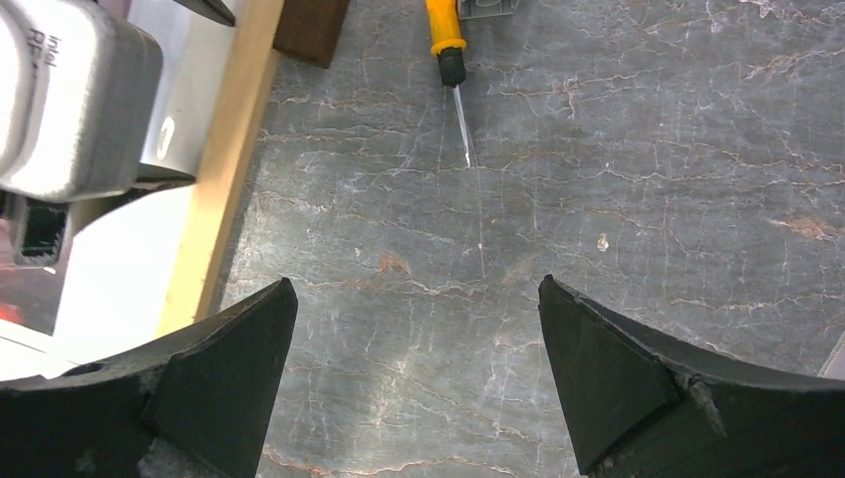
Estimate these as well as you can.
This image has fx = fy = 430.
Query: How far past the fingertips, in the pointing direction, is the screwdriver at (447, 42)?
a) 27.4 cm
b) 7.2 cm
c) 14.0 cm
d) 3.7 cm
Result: c
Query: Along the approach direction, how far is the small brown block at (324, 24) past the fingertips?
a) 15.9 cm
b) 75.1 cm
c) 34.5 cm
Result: a
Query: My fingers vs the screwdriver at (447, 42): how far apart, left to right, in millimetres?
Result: right: 16 mm
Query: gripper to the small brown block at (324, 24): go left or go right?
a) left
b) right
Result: a
